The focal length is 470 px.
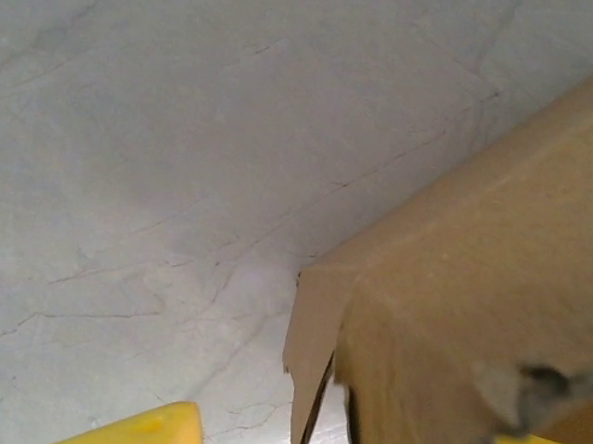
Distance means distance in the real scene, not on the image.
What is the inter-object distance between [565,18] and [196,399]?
0.924 ft

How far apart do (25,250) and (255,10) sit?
0.17 metres

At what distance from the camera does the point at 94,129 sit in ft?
0.77

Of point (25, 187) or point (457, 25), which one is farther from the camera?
point (457, 25)

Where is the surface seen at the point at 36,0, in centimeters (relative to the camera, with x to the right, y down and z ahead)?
(-12.6, -10.8, 23.3)

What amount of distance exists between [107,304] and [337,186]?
0.426 ft

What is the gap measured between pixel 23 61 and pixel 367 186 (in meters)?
0.18

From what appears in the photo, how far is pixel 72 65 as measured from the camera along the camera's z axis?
23.4 cm

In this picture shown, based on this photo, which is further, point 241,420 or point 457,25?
point 457,25

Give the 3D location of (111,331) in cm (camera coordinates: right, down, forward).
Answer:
(-9.2, 5.5, 23.0)

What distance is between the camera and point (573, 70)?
0.852ft

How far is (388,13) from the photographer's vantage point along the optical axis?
25.1 centimetres

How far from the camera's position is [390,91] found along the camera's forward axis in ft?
0.82

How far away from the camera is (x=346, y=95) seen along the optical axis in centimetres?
24.7

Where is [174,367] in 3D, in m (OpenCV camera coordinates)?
(-0.061, 0.073, 0.232)

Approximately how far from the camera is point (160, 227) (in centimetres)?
23.4

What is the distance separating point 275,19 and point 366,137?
75 millimetres

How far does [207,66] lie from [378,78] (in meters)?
0.09

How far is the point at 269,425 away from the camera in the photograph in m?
0.23

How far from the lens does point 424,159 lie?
249 mm
